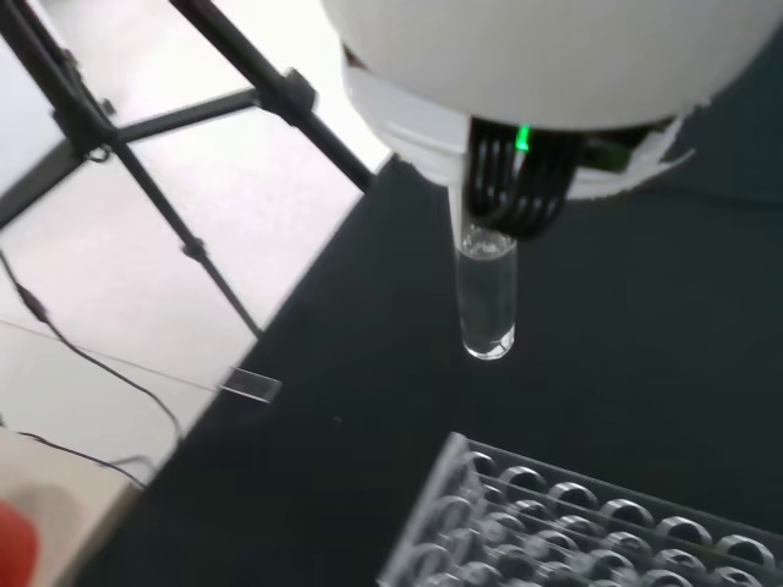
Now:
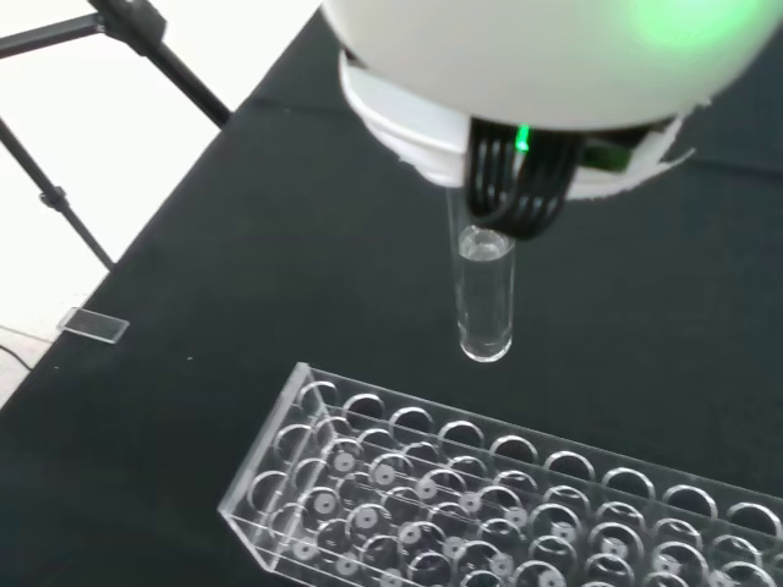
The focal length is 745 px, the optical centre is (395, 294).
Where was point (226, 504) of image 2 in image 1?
[385, 575]
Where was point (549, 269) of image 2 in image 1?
[706, 337]
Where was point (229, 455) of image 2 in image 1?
[379, 520]
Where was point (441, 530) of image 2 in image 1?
out of view
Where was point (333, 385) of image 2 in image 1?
[489, 457]
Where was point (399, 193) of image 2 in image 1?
[541, 256]
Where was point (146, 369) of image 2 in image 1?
[298, 429]
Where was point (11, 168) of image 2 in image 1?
[156, 221]
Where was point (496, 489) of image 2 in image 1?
[659, 574]
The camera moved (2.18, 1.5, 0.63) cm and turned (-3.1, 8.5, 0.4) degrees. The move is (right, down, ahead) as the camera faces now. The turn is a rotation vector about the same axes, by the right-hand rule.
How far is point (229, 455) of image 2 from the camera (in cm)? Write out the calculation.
Same point in image 1: (379, 520)
Lens distortion: small
With the camera's turn undone = (379, 520) rotated by (3.1, -8.5, -0.4) degrees = (270, 480)
Parallax in x = 270 - 229 = 41 px
Pixels from centre = 270 - 395 = -125 px
Depth = (focal length * move right - pixels from centre * move ahead) / parallax = (745 * 2.18 - (-125) * 0.63) / 41 = (1624.1 - (-78.75)) / 41 = 1702.85 / 41 = 41.5 cm
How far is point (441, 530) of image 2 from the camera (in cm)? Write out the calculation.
Same point in image 1: out of view, so can't triangulate
Estimated depth ≈ 37.3 cm
